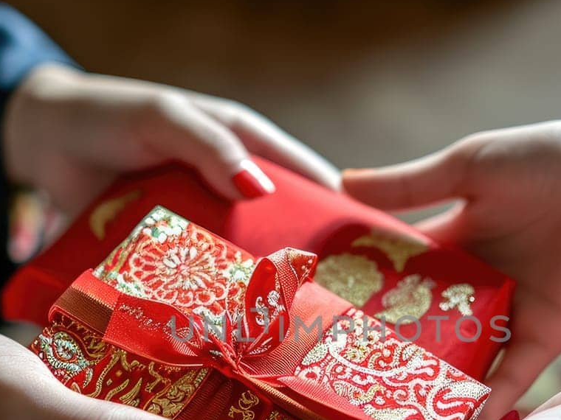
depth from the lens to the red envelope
0.533 meters
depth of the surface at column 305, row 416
0.474 meters
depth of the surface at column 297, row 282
0.490 meters
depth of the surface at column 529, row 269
0.551 meters
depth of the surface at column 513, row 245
0.556 meters
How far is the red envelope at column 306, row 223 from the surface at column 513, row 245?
0.079 meters
